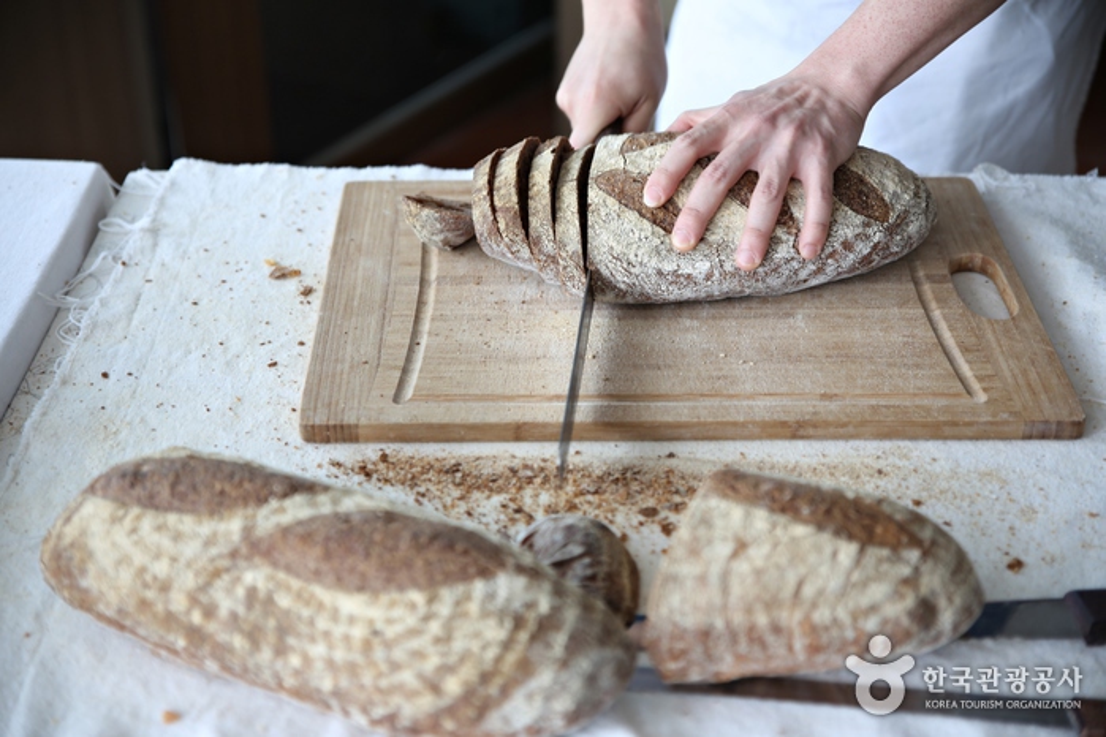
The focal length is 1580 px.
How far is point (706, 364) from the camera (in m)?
0.898
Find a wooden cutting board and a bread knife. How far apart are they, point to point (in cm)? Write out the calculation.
Wooden cutting board: at (673, 356), depth ≈ 90.5 cm
Bread knife: at (575, 377), depth ≈ 86.2 cm
Gap in the image plane ≈ 5.8 cm
Depth gap = 90.5 − 86.2 = 4.3 cm
Distance = √(gap in the image plane² + depth gap²) = √(5.8² + 4.3²) = 7.2 cm
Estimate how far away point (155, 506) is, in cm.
73.7
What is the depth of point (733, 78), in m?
1.172
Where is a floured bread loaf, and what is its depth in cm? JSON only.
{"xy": [644, 231], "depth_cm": 91.6}
